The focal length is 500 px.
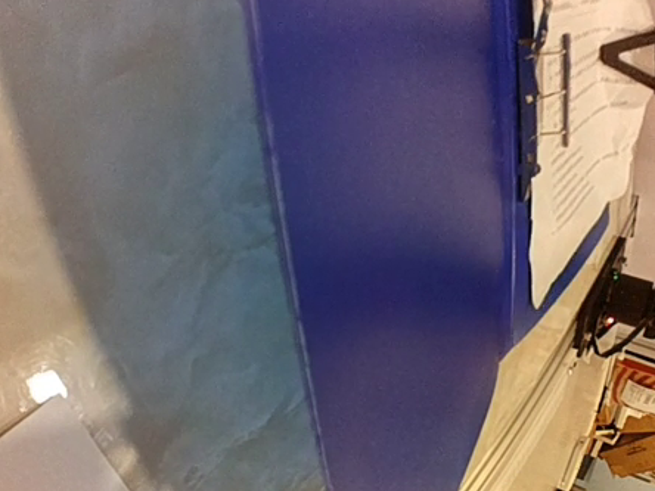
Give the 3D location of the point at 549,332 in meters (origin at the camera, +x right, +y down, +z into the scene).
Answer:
(0.205, 0.079, 0.428)

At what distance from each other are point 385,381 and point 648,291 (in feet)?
1.535

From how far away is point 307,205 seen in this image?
0.529ft

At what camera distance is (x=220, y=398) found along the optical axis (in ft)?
0.497

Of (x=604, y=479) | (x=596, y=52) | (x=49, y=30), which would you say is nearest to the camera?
(x=49, y=30)

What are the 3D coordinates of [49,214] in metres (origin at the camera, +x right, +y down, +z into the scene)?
(-0.063, -0.008, 0.102)

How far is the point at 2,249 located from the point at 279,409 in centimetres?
11.2

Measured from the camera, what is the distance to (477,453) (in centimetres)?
35.4

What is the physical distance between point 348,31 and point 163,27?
0.068 m

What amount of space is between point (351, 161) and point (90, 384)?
110 millimetres

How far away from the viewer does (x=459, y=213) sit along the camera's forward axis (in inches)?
9.40

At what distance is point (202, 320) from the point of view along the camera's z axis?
0.141m

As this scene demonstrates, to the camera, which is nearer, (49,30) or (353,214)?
(49,30)

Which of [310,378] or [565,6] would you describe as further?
[565,6]

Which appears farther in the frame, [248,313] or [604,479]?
[604,479]

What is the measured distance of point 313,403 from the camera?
187 millimetres

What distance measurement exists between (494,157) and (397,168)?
90mm

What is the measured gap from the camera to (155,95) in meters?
0.115

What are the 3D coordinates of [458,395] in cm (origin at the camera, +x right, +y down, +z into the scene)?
(8.0, 9.2, 29.3)

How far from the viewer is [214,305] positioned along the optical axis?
0.143 meters

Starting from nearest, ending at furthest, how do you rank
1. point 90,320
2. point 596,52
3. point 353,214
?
point 90,320, point 353,214, point 596,52

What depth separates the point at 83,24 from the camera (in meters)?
0.097

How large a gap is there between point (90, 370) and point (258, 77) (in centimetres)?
9.1
